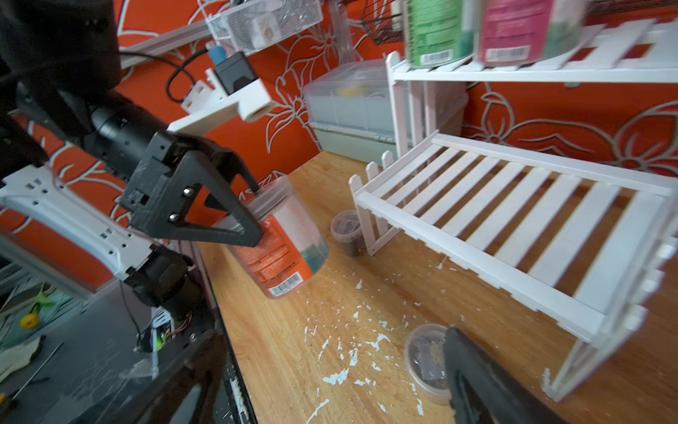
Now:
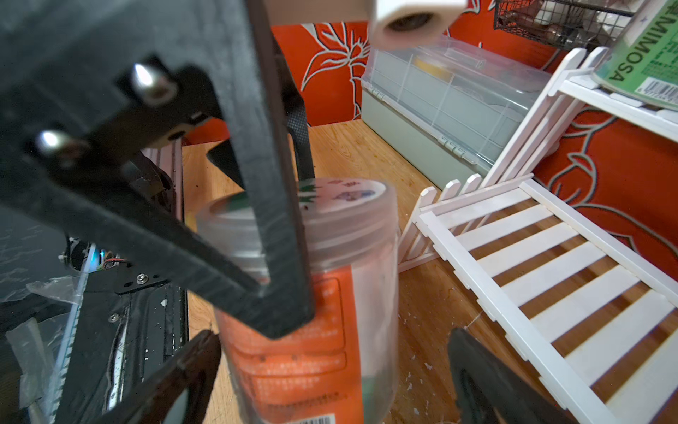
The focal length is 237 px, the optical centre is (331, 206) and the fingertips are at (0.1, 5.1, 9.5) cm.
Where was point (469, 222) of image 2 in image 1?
[397, 185]
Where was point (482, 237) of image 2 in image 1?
[407, 190]
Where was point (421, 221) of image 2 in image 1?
[359, 200]
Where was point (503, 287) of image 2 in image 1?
[421, 216]
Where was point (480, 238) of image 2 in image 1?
[405, 191]
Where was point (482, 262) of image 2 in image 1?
[406, 207]
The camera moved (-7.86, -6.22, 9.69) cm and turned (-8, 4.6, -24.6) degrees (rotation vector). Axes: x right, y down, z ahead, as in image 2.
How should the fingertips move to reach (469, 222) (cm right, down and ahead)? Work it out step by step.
In image 1: (397, 185)
Lens distortion: small
Without the rotation = (397, 185) rotated by (8, -4.6, 24.6) degrees = (388, 178)
Parallax in x = 388 - 469 = -81 px
Pixels from centre = 388 - 331 = 57 px
Depth = (focal length * move right - pixels from centre * move ahead) / parallax = (237 * (-7.86) - 57 * 9.69) / (-81) = (-1862.82 - 552.33) / (-81) = -2415.15 / (-81) = 29.8 cm
Right of the camera = (x - centre x) * depth / focal length = (469 - 331) * 29.8 / 237 = 17.4 cm
Down from the camera = (y - centre y) * depth / focal length = (222 - 206) * 29.8 / 237 = 2.0 cm
Offset = (right, down, depth) - fingertips = (17.4, 2.0, 29.8) - (0.1, 5.1, 9.5) = (17.3, -3.1, 20.3) cm
Would the fingertips close on that exact spot? no
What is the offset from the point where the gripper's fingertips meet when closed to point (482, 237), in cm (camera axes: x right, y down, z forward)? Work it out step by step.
In image 1: (407, 190)
Lens distortion: small
Without the rotation = (407, 190) rotated by (8, -4.6, 24.6) degrees = (394, 187)
Parallax in x = 394 - 482 = -88 px
Pixels from centre = 394 - 331 = 63 px
Depth = (focal length * move right - pixels from centre * move ahead) / parallax = (237 * (-7.86) - 63 * 9.69) / (-88) = (-1862.82 - 610.47) / (-88) = -2473.29 / (-88) = 28.1 cm
Right of the camera ~ 17.9 cm
Down from the camera ~ 3.4 cm
Offset = (right, down, depth) - fingertips = (17.9, 3.4, 28.1) - (0.1, 5.1, 9.5) = (17.8, -1.7, 18.6) cm
Would the fingertips close on that exact spot? no
